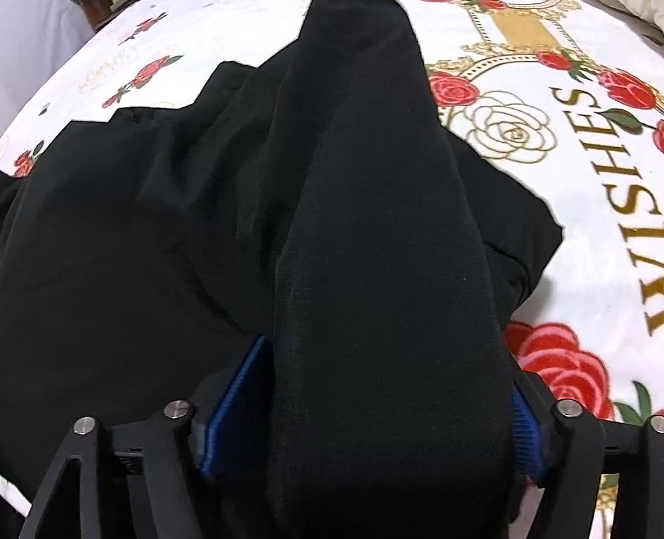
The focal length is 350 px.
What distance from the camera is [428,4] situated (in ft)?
1.30

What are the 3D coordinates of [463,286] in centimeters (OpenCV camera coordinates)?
(3.3, 0.5, 8.3)

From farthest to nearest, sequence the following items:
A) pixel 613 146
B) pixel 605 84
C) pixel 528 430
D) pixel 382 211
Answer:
pixel 605 84 > pixel 613 146 > pixel 382 211 > pixel 528 430

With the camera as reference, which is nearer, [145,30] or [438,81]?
[438,81]

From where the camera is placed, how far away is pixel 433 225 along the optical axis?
0.289 ft

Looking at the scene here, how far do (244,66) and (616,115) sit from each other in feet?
1.20

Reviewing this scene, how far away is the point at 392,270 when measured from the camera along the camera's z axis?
86mm

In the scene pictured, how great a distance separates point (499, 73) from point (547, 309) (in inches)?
10.45

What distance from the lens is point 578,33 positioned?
0.31m

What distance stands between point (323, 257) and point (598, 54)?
490 mm

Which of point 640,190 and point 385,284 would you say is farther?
point 640,190

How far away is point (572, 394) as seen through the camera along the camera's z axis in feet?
0.48

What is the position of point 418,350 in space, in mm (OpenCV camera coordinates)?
(20, 20, 79)

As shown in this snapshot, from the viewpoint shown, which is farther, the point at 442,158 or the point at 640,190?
the point at 640,190

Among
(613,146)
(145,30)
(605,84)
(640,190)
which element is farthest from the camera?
(145,30)

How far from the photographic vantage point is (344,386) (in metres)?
0.08

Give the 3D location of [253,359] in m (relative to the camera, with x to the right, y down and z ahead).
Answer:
(-0.024, 0.027, 0.099)

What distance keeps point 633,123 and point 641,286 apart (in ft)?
0.65

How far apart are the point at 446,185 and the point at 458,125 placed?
213 millimetres

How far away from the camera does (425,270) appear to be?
8.5cm

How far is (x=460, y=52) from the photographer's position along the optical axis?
0.32m

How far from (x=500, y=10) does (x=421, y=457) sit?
0.57 meters

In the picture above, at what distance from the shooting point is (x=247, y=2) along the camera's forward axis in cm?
56.6
